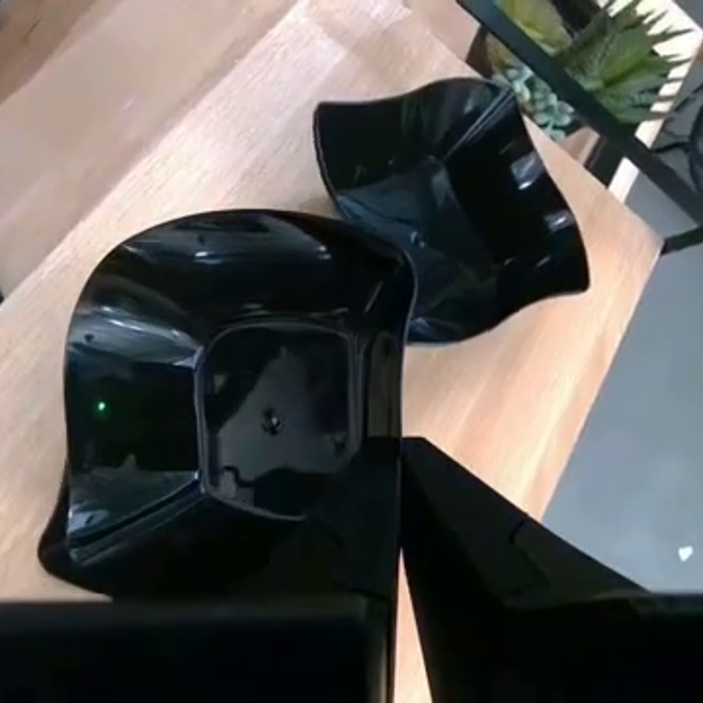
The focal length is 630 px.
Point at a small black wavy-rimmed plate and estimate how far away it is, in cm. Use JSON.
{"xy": [239, 330], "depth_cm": 13.3}
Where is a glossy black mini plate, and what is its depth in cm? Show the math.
Pixel: (438, 182)
Edge pixels: (396, 96), (508, 316)
Span in the image = √((508 − 396)² + (316 − 96)²) = 247 px
Actual span ≈ 8.4 cm
Distance = focal length × actual span ÷ span in the image = 630 × 8.4 ÷ 247 = 21.4 cm
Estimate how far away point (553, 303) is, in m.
0.270
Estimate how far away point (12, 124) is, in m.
0.349
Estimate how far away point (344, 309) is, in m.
0.128
